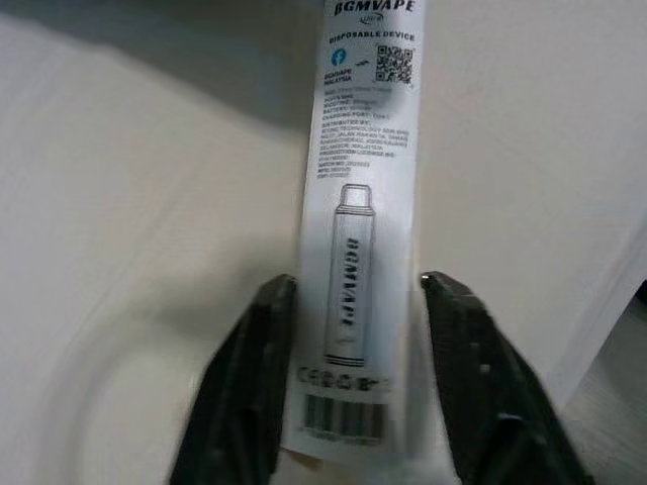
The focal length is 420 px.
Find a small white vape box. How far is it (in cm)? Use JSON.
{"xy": [361, 231], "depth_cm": 10.2}
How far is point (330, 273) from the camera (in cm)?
10.2
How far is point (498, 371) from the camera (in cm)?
7.3
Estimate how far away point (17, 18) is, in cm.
17.9
